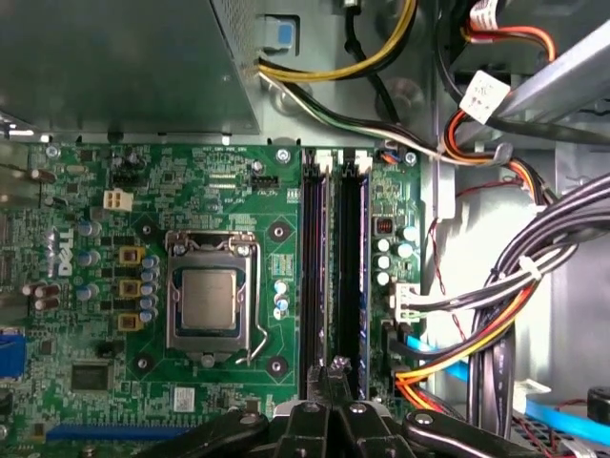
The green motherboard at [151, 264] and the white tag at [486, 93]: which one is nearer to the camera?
Should be the white tag.
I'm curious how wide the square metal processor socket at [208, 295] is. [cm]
3.0 centimetres or so.
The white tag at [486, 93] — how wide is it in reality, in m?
0.014 metres
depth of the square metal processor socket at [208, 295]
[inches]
Around 8.1 inches.
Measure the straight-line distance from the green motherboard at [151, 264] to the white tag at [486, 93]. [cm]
17.9 centimetres
